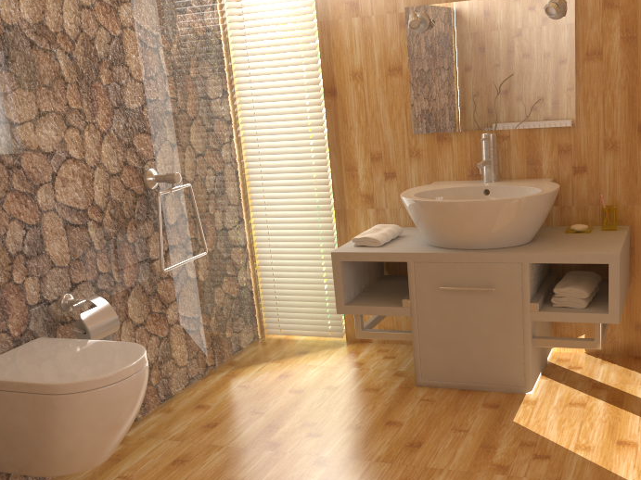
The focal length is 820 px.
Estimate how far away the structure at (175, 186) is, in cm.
329.3
